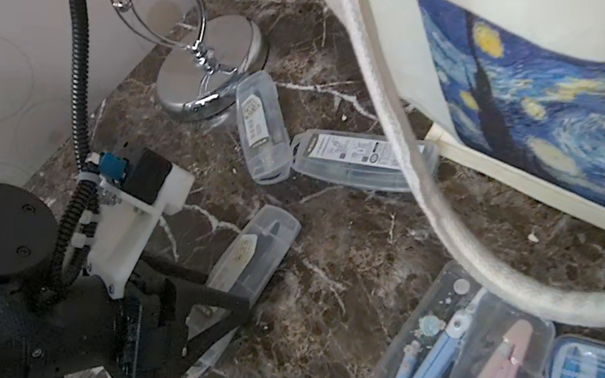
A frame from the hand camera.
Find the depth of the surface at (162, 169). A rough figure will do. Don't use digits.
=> Thirty-six centimetres
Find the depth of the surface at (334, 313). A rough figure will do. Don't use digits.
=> Forty centimetres
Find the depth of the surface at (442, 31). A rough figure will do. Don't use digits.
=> Twenty-five centimetres
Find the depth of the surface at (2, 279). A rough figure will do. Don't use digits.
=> Twenty-six centimetres
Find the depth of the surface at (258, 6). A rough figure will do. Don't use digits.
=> Sixty-seven centimetres
